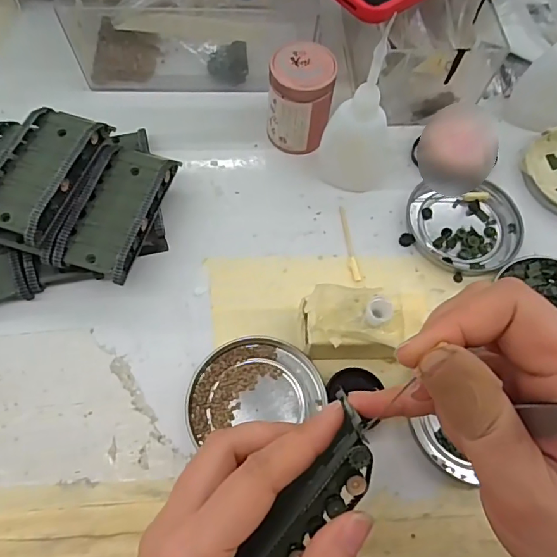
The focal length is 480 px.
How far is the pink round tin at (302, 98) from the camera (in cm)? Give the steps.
Edges: (303, 41), (300, 154)
Actual size parallel to the image plane ≈ 8.0 cm
Apparent size = √((303 - 300)² + (154 - 41)²) = 113 px
Depth = focal length · actual size / apparent size = 480 · 8.0 / 113 = 34.0 cm
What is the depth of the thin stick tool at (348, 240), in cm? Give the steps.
Edges: (339, 206), (358, 282)
Actual size parallel to the image plane ≈ 5.3 cm
Apparent size = √((358 - 339)² + (282 - 206)²) = 78 px
Depth = focal length · actual size / apparent size = 480 · 5.3 / 78 = 32.6 cm
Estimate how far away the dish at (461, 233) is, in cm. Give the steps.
Edges: (398, 238), (523, 238)
Actual size parallel to the image plane ≈ 8.8 cm
Apparent size = 523 - 398 = 125 px
Depth = focal length · actual size / apparent size = 480 · 8.8 / 125 = 33.8 cm
